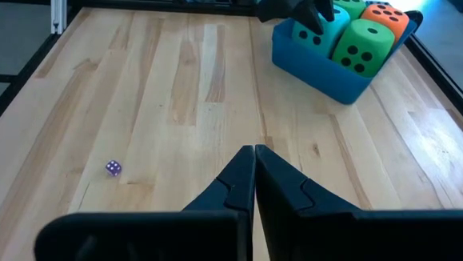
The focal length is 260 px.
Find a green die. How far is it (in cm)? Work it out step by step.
Pixel: (365, 45)
Edges: (342, 34), (385, 57)
Span in pixels = sqrt((385 - 342)**2 + (57 - 34)**2) = 49 px
Real span ~ 7.9 cm
Distance from the camera = focal length * real span / span in pixels = 260 * 7.9 / 49 = 41.9 cm
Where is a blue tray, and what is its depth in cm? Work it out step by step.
Pixel: (313, 68)
Edges: (272, 33), (358, 96)
Span in pixels = sqrt((358 - 272)**2 + (96 - 33)**2) = 107 px
Real span ~ 17.6 cm
Distance from the camera = focal length * real span / span in pixels = 260 * 17.6 / 107 = 42.8 cm
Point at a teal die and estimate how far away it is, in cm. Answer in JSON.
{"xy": [321, 43], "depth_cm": 46.8}
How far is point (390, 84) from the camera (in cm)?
48.0
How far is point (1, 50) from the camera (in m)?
0.459
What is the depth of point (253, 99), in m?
0.426
